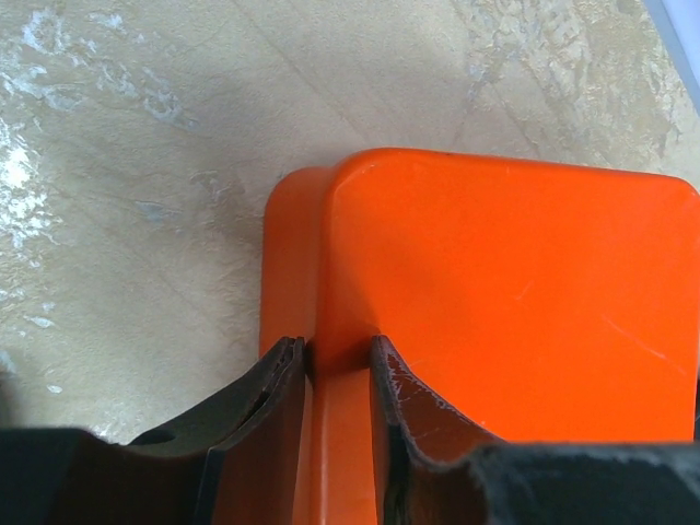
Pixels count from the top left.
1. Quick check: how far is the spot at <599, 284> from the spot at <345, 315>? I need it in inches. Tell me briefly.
Approximately 4.2 in.
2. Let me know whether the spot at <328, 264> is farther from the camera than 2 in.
yes
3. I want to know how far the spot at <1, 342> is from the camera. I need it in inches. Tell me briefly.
6.1 in from the camera.
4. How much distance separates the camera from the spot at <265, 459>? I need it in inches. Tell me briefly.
The depth is 3.2 in.
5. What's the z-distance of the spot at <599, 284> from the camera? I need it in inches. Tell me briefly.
It's roughly 7.1 in from the lens.
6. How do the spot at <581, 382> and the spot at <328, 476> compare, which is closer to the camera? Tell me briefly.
The spot at <328, 476>, by the look of it.
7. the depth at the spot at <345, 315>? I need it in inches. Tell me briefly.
I'd say 5.6 in.
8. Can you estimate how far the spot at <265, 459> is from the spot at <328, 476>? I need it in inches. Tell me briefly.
Looks like 2.8 in.
